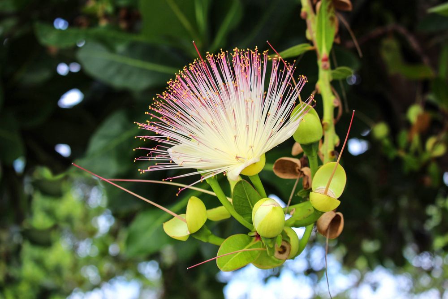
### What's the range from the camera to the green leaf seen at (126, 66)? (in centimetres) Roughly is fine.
The camera is 80 centimetres from the green leaf seen at (126, 66).

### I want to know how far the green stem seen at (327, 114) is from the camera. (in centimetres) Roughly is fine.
Depth: 46 centimetres.

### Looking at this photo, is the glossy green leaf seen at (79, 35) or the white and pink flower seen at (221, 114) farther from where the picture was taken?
The glossy green leaf is farther.

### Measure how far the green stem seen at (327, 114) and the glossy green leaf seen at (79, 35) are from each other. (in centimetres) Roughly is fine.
Around 41 centimetres.

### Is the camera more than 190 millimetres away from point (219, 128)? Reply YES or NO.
YES

